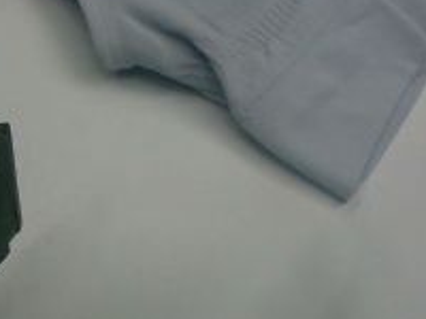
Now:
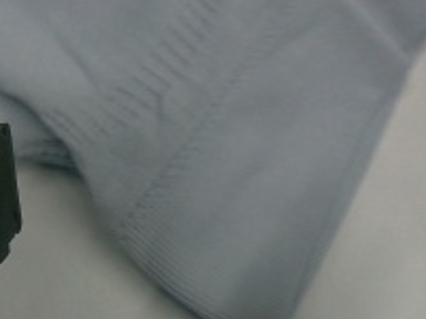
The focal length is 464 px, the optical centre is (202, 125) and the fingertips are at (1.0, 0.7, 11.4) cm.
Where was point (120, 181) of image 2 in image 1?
[244, 84]
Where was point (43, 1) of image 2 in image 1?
out of view
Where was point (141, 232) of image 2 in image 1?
[259, 115]
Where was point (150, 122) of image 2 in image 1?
[261, 56]
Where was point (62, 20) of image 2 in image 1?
[199, 2]
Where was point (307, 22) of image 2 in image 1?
[361, 13]
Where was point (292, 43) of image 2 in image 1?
[351, 25]
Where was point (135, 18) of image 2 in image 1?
[245, 3]
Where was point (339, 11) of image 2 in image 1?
[383, 9]
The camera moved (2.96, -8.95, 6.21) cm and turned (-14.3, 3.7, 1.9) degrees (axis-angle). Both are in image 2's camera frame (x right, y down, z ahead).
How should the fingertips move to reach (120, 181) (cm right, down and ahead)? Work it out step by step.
Same point in image 1: (244, 84)
Lens distortion: small
Without the rotation = (244, 84) rotated by (14.3, -3.7, -1.9) degrees = (212, -39)
Disparity in y = -39 − 181 = -220 px
Pixels from centre = -39 − 125 = -164 px
Depth = (focal length × move down − pixels from centre × move ahead) ÷ disparity = (464 × (-8.95) − (-164) × 6.21) ÷ (-220) = (-4152.8 − (-1018.44)) ÷ (-220) = -3134.36 ÷ (-220) = 14.2 cm
Right of the camera = (x − centre x) × depth ÷ focal length = (120 − 202) × 14.2 ÷ 464 = -2.5 cm
Down from the camera = (y − centre y) × depth ÷ focal length = (181 − 125) × 14.2 ÷ 464 = 1.7 cm
Offset = (right, down, depth) − fingertips = (-2.5, 1.7, 14.2) − (1.0, 0.7, 11.4) = (-3.5, 1.0, 2.8) cm
Would closing now pinch that exact spot? no
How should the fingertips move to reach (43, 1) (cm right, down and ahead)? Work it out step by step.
Same point in image 1: out of view, so can't triangulate
Estimated depth ≈ 16.7 cm
Right of the camera = (x − centre x) × depth ÷ focal length = (43 − 202) × 16.7 ÷ 464 = -5.7 cm
Down from the camera = (y − centre y) × depth ÷ focal length = (1 − 125) × 16.7 ÷ 464 = -4.5 cm
Offset = (right, down, depth) − fingertips = (-5.7, -4.5, 16.7) − (1.0, 0.7, 11.4) = (-6.7, -5.2, 5.3) cm
Would closing now pinch that exact spot? no
